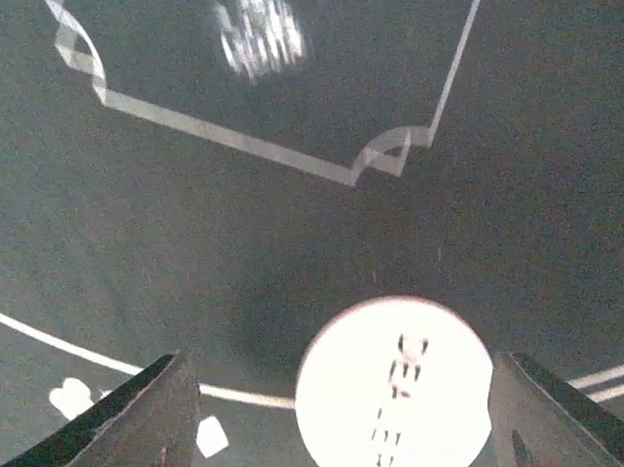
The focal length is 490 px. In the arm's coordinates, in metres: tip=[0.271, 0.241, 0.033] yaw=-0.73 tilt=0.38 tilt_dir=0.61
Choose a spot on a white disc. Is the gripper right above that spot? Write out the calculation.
White disc: pixel (393, 398)
Where the gripper would land: (338, 350)
Offset right in the image ≈ 0.012 m
Offset up in the image ≈ -0.012 m
Image right, in the arm's axes = (cos(yaw), sin(yaw)) = (cos(-0.73), sin(-0.73)) = (0.745, -0.667)
Image up, in the arm's axes = (-sin(yaw), cos(yaw)) = (0.667, 0.745)
Move = offset right * image right + offset up * image up = 0.012 * (0.745, -0.667) + (-0.012) * (0.667, 0.745) = (0.001, -0.017) m
Goal = tip + move = (0.271, 0.241) + (0.001, -0.017) = (0.272, 0.224) m
Distance to move = sqrt(0.001^2 + (-0.017)^2) = 0.017 m
Lined up (within 0.02 m)? 0.017 < 0.02, so yes
